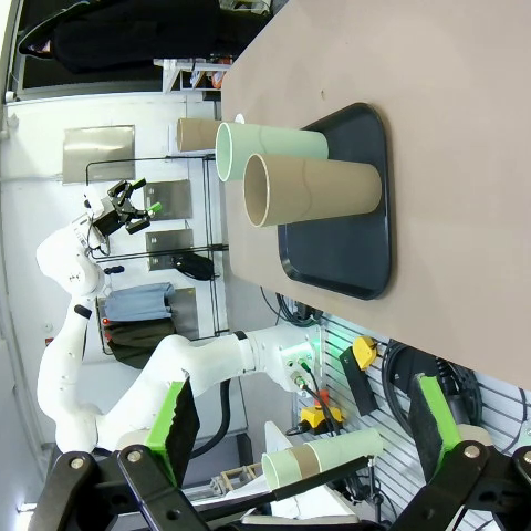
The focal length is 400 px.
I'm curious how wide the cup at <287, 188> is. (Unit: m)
0.070 m
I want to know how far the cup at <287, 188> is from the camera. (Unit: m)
0.424 m
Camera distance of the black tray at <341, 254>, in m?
0.601 m
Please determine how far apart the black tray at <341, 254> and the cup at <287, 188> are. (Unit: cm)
20.3 cm
